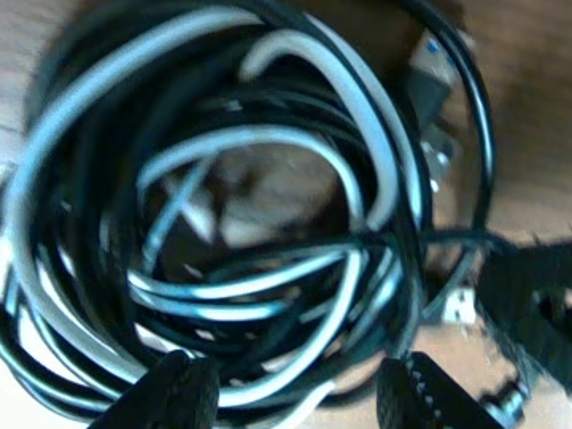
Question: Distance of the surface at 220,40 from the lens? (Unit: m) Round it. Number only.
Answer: 0.11

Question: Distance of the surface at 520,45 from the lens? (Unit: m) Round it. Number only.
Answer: 0.14

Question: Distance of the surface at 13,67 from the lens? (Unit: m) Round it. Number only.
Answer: 0.12

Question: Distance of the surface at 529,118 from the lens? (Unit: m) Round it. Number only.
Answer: 0.15

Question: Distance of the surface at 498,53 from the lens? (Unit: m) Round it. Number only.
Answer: 0.14

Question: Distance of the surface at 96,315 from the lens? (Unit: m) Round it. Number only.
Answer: 0.12

